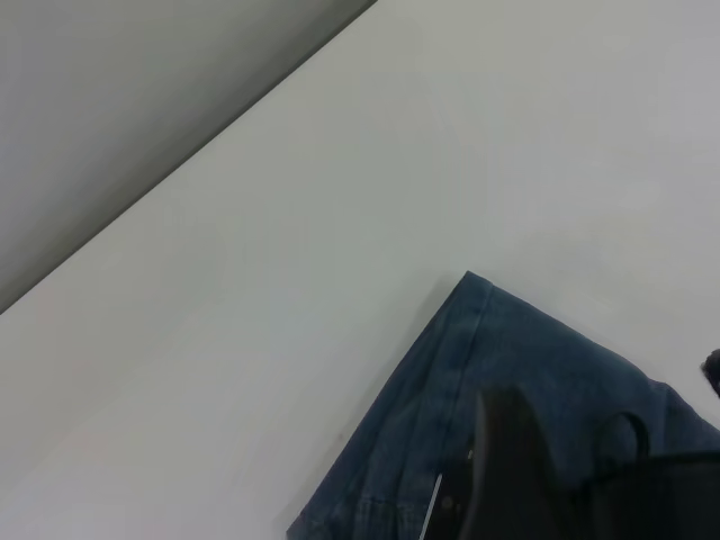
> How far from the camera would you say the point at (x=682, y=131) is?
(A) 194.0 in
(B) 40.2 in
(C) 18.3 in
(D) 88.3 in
(C)
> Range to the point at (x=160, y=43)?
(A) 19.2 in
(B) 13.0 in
(A)
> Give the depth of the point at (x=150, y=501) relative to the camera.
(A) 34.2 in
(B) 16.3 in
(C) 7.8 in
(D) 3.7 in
(B)
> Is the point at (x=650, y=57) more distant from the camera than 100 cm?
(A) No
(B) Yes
(A)
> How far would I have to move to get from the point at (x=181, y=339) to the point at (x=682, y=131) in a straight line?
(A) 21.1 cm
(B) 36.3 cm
(B)
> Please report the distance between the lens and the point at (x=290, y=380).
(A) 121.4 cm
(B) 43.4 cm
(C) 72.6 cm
(B)
